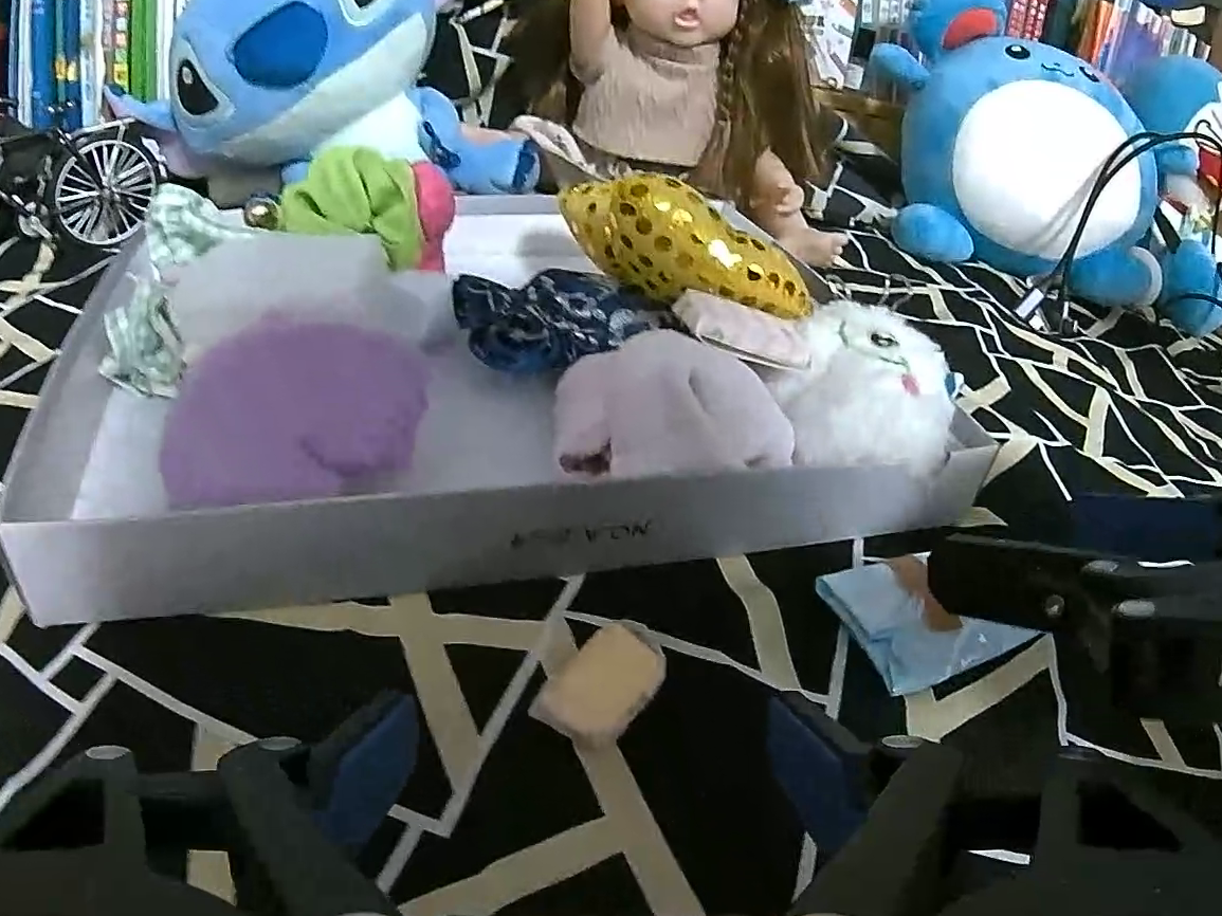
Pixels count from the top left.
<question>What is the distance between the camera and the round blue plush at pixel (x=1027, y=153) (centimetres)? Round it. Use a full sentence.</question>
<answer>In camera coordinates, the round blue plush at pixel (x=1027, y=153) has a depth of 44 centimetres.</answer>
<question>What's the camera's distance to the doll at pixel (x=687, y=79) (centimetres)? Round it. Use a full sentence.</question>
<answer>In this image, the depth of the doll at pixel (x=687, y=79) is roughly 42 centimetres.</answer>
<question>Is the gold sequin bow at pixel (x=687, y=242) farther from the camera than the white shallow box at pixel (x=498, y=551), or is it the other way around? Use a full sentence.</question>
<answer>Of the gold sequin bow at pixel (x=687, y=242) and the white shallow box at pixel (x=498, y=551), the more distant from the viewpoint is the gold sequin bow.</answer>
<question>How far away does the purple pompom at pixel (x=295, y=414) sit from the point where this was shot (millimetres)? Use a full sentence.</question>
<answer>The camera is separated from the purple pompom at pixel (x=295, y=414) by 198 millimetres.</answer>
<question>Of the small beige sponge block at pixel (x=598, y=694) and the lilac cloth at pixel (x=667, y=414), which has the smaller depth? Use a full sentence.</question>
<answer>Between the small beige sponge block at pixel (x=598, y=694) and the lilac cloth at pixel (x=667, y=414), the one more in the foreground is the small beige sponge block.</answer>
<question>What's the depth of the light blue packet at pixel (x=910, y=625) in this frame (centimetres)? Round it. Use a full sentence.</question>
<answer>The light blue packet at pixel (x=910, y=625) is at a depth of 20 centimetres.</answer>
